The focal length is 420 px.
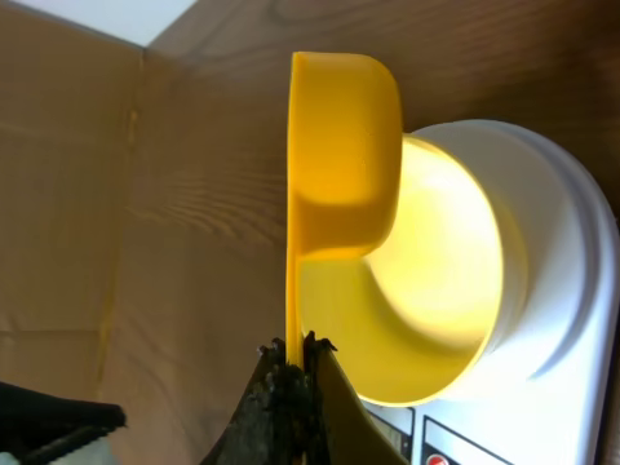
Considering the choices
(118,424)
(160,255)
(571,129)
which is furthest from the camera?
(160,255)

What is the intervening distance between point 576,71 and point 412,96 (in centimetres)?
10.0

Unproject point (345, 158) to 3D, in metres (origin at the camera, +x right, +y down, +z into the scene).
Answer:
(0.009, -0.018, 0.104)

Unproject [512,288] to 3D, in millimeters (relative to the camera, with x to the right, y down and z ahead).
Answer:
(76, 21, 163)

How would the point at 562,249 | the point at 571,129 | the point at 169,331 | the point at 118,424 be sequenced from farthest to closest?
the point at 169,331 > the point at 118,424 > the point at 571,129 > the point at 562,249

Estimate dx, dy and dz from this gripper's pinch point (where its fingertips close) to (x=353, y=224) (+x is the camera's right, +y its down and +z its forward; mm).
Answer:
(17, -36, 11)

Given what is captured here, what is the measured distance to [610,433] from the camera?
187mm

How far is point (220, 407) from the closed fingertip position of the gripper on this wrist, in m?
0.401

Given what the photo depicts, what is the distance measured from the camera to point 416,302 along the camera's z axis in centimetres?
21.9

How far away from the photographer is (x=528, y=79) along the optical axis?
22.9cm

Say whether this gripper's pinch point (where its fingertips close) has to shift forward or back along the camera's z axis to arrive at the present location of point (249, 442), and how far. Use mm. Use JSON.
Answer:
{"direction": "back", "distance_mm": 34}

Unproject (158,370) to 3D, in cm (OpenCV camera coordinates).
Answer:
(-22.6, 20.5, 61.0)

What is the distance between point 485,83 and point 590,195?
9.9cm

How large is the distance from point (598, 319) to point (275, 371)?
15.2 cm

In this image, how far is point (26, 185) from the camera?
752mm

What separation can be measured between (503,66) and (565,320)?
146 millimetres

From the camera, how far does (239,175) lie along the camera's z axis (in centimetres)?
47.1

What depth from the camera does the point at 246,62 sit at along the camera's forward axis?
48.9cm

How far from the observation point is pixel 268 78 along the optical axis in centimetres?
44.4

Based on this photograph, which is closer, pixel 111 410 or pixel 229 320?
pixel 111 410

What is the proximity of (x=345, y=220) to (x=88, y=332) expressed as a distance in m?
0.907

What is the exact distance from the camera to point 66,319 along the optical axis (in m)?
0.820

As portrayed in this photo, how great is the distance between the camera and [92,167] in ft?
2.680

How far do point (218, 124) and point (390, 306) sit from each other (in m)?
0.382

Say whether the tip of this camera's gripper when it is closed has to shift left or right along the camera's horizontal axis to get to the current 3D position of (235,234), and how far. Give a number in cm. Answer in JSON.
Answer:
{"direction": "left", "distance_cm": 7.7}

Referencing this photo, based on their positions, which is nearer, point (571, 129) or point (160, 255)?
point (571, 129)

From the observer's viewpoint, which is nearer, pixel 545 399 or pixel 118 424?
pixel 545 399
